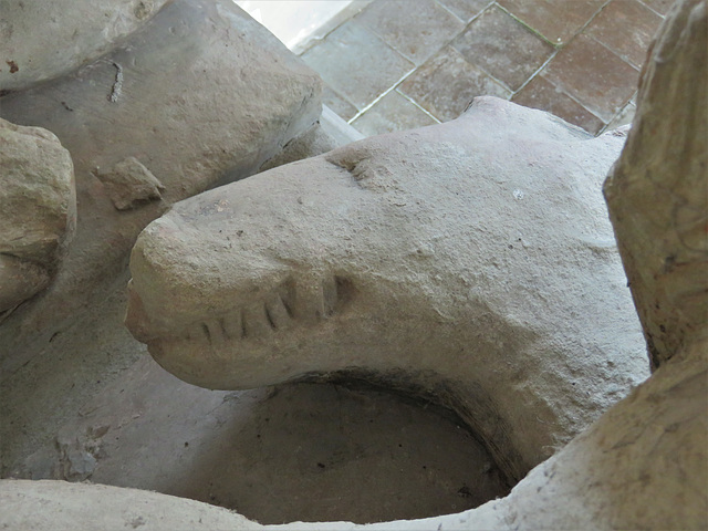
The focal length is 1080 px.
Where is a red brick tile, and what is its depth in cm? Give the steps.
Location: (449, 85)
Opposite edges: (398, 87), (506, 87)
Span in pixels = 506 − 398 = 108 px
True span ≈ 24.0 cm
Depth = focal length × true span ÷ span in pixels = 1080 × 24.0 ÷ 108 = 240.0 cm
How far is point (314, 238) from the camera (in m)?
1.351
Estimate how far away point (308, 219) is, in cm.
136.5
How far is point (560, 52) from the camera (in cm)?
244.8
